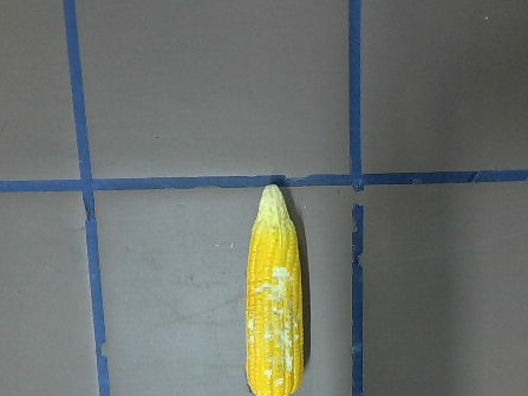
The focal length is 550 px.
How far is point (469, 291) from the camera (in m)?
0.499
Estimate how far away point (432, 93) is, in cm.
46.7
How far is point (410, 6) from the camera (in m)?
0.454
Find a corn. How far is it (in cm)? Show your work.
Location: (274, 274)
Endpoints: (247, 293), (301, 293)
Apparent size = 301 - 247 = 54 px
Real size ≈ 4.6 cm
Depth = focal length * real size / apparent size = 550 * 4.6 / 54 = 46.9 cm
